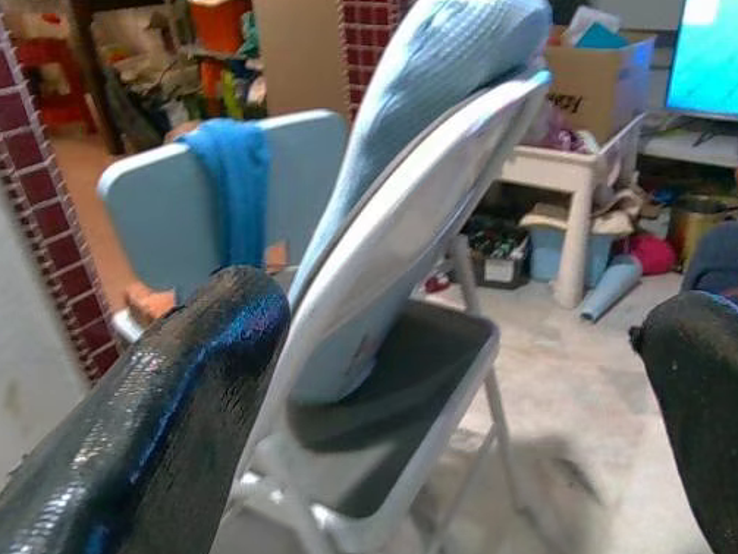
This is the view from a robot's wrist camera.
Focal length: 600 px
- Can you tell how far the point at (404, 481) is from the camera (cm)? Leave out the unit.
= 59
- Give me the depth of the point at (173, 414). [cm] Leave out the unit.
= 6
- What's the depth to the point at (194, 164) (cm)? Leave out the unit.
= 77
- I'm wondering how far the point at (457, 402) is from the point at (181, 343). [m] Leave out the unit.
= 0.65
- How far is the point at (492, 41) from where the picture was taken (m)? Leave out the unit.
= 0.45
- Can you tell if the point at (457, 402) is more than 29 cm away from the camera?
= yes
